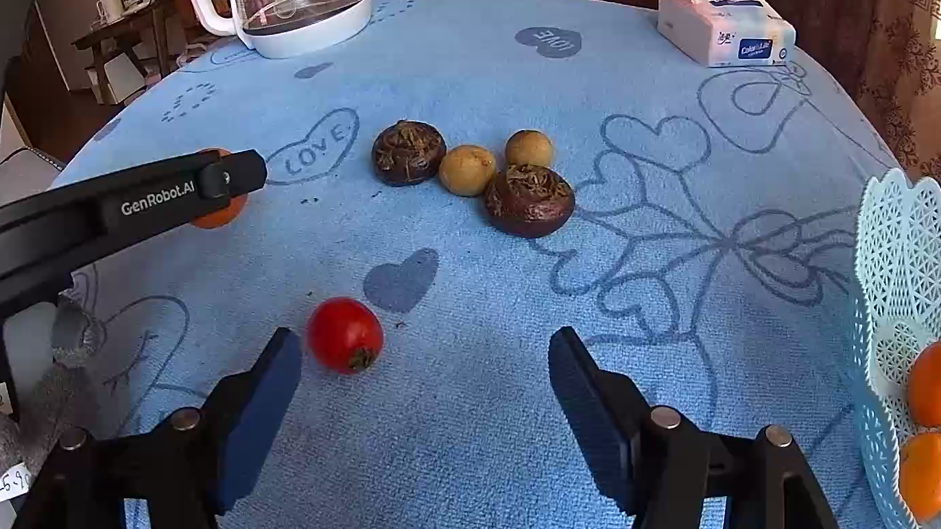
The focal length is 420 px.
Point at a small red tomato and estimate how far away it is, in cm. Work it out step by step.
Location: (343, 329)
Edge pixels: (313, 314), (377, 357)
Size in pixels = √((377 − 313)² + (357 − 314)²) = 77 px
Physical size ≈ 2.8 cm
Depth = focal length × physical size / size in pixels = 420 × 2.8 / 77 = 15.3 cm
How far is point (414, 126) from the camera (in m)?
0.228
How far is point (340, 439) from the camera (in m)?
0.137
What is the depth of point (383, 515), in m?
0.116
